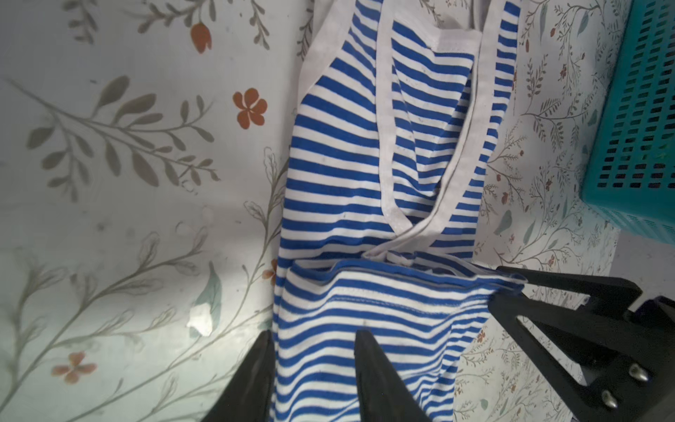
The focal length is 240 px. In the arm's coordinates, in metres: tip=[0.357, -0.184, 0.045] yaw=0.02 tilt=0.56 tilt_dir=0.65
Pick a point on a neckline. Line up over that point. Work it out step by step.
Neckline: pixel (397, 233)
Going straight down, the gripper lands at: (295, 315)
Gap right in the image: about 0.076 m
Gap up in the image: about 0.026 m
Image right, in the arm's axes = (cos(yaw), sin(yaw)) = (cos(0.02), sin(0.02)) = (1.000, 0.020)
Image up, in the arm's axes = (-sin(yaw), cos(yaw)) = (-0.020, 1.000)
Move = gap right * image right + gap up * image up = 0.076 * (1.000, 0.020) + 0.026 * (-0.020, 1.000) = (0.075, 0.028) m
New position = tip + move = (0.357, -0.184) + (0.075, 0.028) = (0.432, -0.156) m
Distance to move = sqrt(0.075^2 + 0.028^2) = 0.080 m
Lined up to begin with (within 0.02 m)? 0.080 >= 0.02, so no
